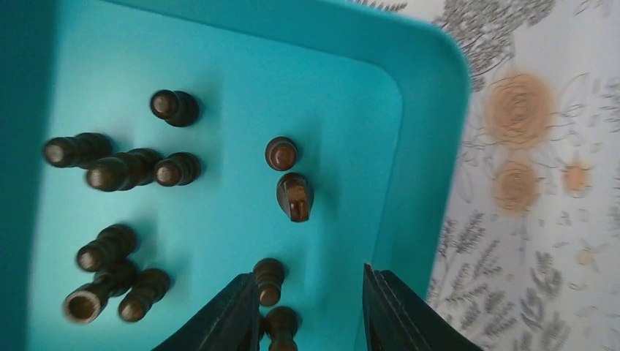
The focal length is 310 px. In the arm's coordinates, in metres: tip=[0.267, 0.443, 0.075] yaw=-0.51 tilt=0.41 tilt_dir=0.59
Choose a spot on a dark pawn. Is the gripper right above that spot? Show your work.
Dark pawn: at (69, 151)
Where the gripper would land: (295, 237)
Error right in the image ≈ -0.086 m
Error up in the image ≈ 0.043 m
Image right, in the arm's axes = (cos(yaw), sin(yaw)) = (cos(-0.51), sin(-0.51)) = (0.873, -0.488)
Image up, in the arm's axes = (-sin(yaw), cos(yaw)) = (0.488, 0.873)
Move = error right × image right + error up × image up = -0.086 × (0.873, -0.488) + 0.043 × (0.488, 0.873) = (-0.054, 0.080) m
Target = tip + move = (0.267, 0.443) + (-0.054, 0.080) = (0.213, 0.523) m
Length of the move = √((-0.054)² + 0.080²) = 0.097 m
Lined up (within 0.02 m)? 0.097 ≥ 0.02, so no
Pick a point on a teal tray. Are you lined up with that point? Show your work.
Teal tray: at (334, 74)
Where the gripper would land: (295, 237)
Error right in the image ≈ 0.020 m
Error up in the image ≈ 0.079 m
Image right, in the arm's axes = (cos(yaw), sin(yaw)) = (cos(-0.51), sin(-0.51)) = (0.873, -0.488)
Image up, in the arm's axes = (-sin(yaw), cos(yaw)) = (0.488, 0.873)
Move = error right × image right + error up × image up = 0.020 × (0.873, -0.488) + 0.079 × (0.488, 0.873) = (0.056, 0.059) m
Target = tip + move = (0.267, 0.443) + (0.056, 0.059) = (0.323, 0.502) m
Length of the move = √(0.056² + 0.059²) = 0.081 m
Lined up (within 0.02 m)? 0.081 ≥ 0.02, so no
